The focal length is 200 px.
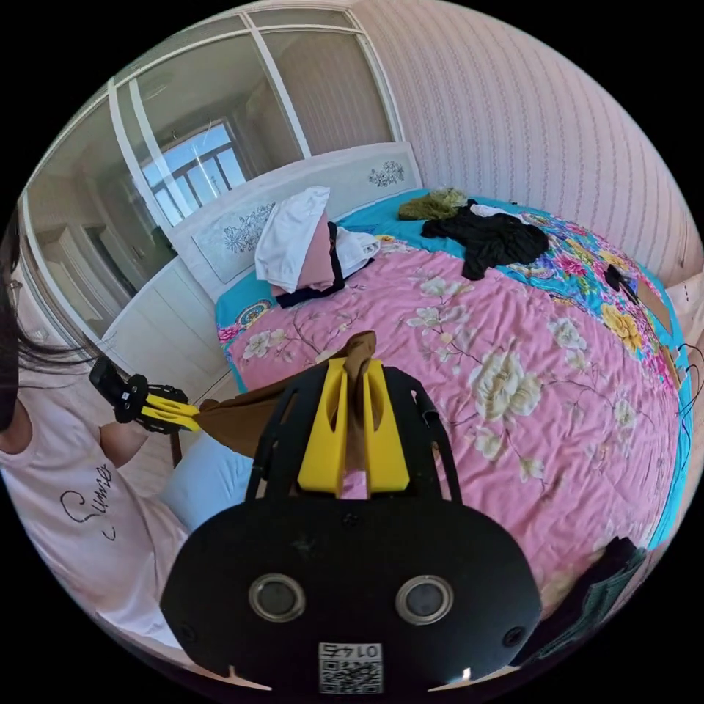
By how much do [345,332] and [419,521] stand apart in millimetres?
560

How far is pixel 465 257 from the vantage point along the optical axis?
665mm

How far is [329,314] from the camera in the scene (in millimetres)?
661

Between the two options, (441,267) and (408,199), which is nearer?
(441,267)

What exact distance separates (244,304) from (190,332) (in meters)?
0.669

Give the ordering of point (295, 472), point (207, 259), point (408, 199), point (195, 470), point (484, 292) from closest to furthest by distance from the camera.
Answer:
point (295, 472) → point (195, 470) → point (484, 292) → point (207, 259) → point (408, 199)

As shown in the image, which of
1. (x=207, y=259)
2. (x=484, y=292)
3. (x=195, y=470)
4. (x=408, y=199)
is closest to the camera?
(x=195, y=470)

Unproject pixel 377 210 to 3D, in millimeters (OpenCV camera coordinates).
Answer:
(187, -1049, 1236)

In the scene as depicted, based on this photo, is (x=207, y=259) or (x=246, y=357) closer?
(x=246, y=357)

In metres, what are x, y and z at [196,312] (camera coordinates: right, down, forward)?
(-1.043, -0.312, 1.139)

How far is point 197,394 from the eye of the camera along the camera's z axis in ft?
4.621

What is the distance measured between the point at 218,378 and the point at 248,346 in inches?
41.86

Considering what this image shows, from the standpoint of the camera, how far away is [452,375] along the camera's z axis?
0.439 m

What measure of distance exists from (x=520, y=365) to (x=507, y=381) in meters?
0.062

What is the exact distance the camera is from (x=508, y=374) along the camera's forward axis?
0.390 metres

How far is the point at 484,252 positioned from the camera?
0.638m

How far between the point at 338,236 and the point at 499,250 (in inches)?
26.12

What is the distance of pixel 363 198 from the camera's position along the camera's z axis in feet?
4.140

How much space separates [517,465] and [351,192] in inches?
66.61

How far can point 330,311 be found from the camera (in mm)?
672

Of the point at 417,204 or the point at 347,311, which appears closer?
the point at 347,311

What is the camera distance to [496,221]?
2.495 ft

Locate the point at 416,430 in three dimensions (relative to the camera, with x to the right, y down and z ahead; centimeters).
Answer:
(2.5, 2.8, 7.4)
